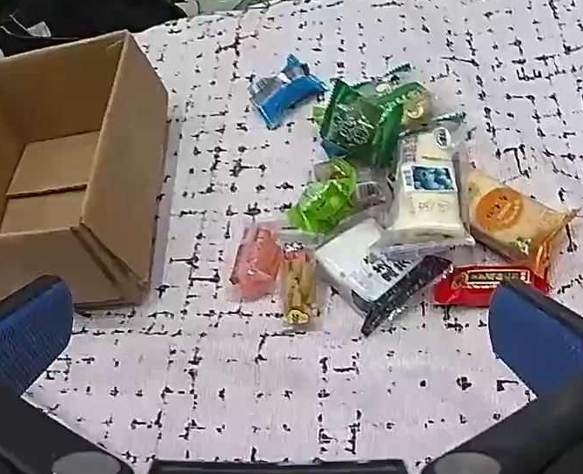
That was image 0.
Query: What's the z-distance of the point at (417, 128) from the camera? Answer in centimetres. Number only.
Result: 46.9
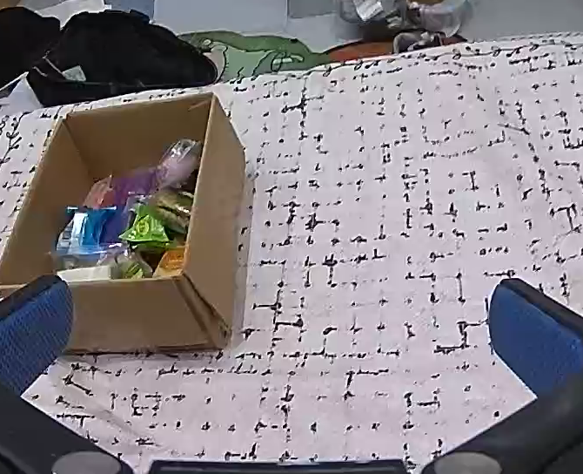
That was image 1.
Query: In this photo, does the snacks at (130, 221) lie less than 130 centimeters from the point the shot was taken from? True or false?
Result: true
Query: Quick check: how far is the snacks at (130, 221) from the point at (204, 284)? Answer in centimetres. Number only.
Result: 13.4
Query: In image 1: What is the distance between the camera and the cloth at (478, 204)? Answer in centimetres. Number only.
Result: 53.1
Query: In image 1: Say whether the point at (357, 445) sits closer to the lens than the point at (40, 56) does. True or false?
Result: true
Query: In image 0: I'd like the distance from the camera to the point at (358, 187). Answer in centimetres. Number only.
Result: 44.2
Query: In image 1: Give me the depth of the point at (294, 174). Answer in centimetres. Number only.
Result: 60.1
